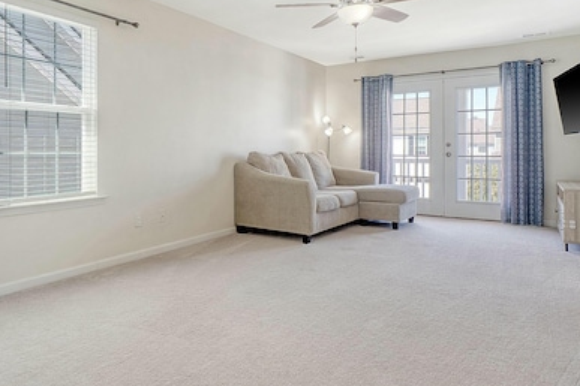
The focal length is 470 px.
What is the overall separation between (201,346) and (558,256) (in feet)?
12.5

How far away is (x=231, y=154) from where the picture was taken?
5.58 meters

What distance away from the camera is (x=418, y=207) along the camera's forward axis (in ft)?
24.7

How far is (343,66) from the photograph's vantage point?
25.8 feet

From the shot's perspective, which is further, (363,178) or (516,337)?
(363,178)

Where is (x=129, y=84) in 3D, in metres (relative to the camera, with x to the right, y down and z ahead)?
(-1.48, -1.00, 4.09)

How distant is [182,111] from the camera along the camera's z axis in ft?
15.6

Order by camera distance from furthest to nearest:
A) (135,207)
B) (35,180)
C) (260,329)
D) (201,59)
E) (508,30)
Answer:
(508,30)
(201,59)
(135,207)
(35,180)
(260,329)

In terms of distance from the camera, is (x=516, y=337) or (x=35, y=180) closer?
(x=516, y=337)

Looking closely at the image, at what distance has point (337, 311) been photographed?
3.08 m

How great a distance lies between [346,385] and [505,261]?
3006 millimetres

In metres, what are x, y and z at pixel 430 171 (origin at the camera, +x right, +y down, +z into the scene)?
(2.10, -0.36, 7.40)

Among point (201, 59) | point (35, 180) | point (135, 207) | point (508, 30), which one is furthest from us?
point (508, 30)

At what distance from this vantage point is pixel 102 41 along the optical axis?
3.79m

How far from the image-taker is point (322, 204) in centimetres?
534

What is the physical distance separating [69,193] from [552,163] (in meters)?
6.03

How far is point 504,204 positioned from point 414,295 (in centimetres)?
395

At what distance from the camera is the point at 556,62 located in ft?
21.2

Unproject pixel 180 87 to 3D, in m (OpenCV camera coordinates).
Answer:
(-1.15, -1.11, 4.70)

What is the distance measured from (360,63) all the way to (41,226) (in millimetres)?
5852

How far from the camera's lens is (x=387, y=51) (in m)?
6.96

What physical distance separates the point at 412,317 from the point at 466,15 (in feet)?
11.8
